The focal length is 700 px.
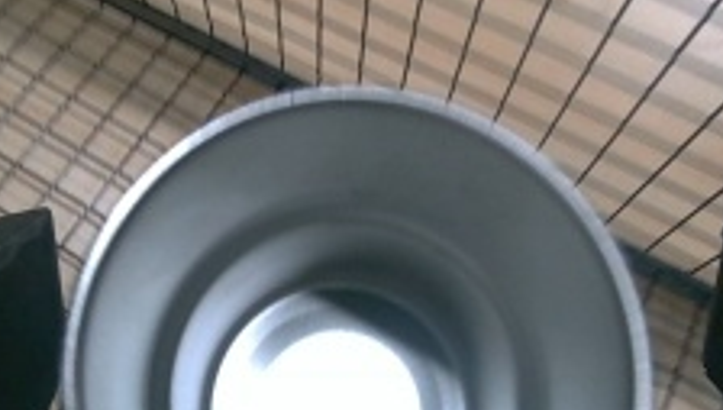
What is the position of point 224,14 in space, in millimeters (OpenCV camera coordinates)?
(-45, -62, 224)

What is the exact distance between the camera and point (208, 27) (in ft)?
0.72

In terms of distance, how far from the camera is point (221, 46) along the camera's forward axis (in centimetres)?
21.0

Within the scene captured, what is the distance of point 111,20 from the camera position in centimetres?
22.1

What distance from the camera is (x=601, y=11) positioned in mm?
233

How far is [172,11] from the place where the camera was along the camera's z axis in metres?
0.22

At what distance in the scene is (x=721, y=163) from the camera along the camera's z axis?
0.702ft

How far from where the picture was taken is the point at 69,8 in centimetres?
22.2

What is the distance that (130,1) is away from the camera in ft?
0.71

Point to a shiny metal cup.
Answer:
(350, 405)
